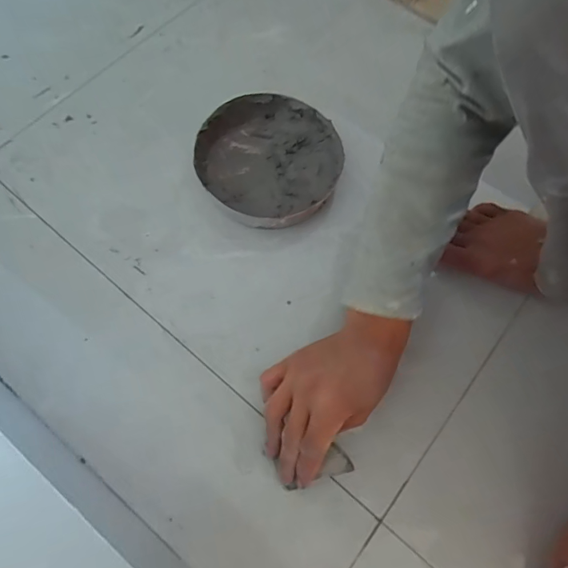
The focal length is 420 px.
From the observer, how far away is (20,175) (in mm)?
498

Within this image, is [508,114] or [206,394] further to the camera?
[206,394]

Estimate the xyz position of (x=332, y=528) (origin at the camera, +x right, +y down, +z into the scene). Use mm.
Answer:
(43, 220, 383)

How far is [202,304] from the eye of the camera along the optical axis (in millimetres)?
452

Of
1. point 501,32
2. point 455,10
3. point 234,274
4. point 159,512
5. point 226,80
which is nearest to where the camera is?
point 501,32

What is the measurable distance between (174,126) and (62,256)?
0.222 meters

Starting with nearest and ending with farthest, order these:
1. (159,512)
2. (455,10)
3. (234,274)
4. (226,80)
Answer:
(455,10) < (159,512) < (234,274) < (226,80)

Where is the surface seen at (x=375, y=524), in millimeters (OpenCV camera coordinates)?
(82, 219, 389)

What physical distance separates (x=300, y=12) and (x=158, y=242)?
1.394 ft

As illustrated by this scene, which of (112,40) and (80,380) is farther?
(112,40)

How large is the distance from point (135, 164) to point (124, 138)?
0.148ft

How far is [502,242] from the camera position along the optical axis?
1.542ft

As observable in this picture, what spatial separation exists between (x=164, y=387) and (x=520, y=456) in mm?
360

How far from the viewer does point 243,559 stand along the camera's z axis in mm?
368

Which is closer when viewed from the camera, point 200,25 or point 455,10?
point 455,10

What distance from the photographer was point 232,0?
643 millimetres

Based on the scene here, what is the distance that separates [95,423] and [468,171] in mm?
410

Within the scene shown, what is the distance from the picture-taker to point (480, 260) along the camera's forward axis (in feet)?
1.549

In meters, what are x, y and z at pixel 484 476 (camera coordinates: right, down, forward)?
(0.196, 0.190, 0.427)

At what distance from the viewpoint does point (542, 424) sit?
1.430 ft

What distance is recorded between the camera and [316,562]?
373 mm

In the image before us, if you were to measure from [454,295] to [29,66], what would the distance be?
62.9 centimetres

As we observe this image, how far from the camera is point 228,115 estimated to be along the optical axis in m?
0.507
